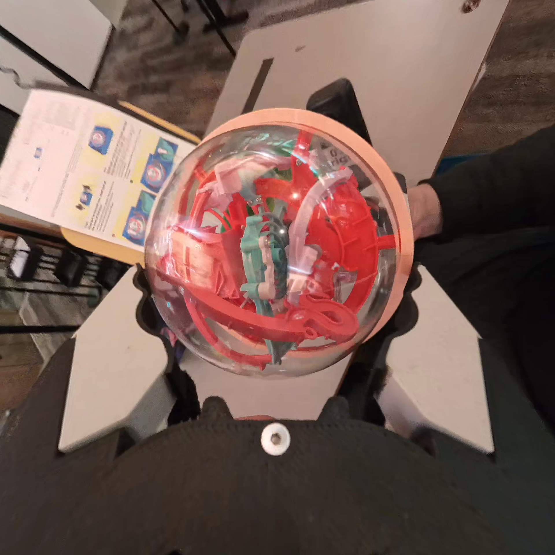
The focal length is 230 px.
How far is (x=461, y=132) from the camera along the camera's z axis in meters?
1.06

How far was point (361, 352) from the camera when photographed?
19.81 inches

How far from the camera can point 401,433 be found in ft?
0.20

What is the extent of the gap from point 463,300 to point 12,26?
516.7cm

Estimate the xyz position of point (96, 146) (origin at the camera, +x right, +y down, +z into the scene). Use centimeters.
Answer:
(-39.9, -28.9, 51.4)

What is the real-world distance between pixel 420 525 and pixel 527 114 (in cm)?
154.1

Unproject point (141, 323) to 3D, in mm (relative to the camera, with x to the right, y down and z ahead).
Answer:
(-49, 17, 84)

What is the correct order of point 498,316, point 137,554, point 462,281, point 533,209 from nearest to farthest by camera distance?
point 137,554 → point 533,209 → point 498,316 → point 462,281

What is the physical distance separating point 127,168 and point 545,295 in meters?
0.80

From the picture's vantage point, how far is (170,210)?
4.78 inches

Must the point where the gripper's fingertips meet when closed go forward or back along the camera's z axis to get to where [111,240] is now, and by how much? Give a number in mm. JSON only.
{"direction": "forward", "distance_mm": 383}

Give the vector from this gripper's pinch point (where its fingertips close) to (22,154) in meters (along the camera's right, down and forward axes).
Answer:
(-0.583, -0.266, 0.381)

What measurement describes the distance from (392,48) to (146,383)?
31.91 inches

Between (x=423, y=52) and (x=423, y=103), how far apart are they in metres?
0.13

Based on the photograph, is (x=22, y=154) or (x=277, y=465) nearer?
(x=277, y=465)

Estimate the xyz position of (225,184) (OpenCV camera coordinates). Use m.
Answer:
(-0.026, -0.047, 0.117)

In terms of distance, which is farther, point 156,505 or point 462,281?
point 462,281

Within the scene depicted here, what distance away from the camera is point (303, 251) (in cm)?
11.4

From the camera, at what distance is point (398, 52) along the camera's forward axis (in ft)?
1.77

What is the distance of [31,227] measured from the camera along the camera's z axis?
175.3 cm

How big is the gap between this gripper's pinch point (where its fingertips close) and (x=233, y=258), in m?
0.04

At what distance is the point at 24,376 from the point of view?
256.2 cm

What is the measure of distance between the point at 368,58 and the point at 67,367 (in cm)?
81.5

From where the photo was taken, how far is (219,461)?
4.6 centimetres

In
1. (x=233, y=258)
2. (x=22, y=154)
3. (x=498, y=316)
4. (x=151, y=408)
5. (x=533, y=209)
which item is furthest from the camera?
(x=22, y=154)

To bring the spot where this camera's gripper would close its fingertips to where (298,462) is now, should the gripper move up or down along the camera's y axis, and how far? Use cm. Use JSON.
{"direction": "down", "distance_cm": 5.2}

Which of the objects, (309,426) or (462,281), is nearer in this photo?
(309,426)
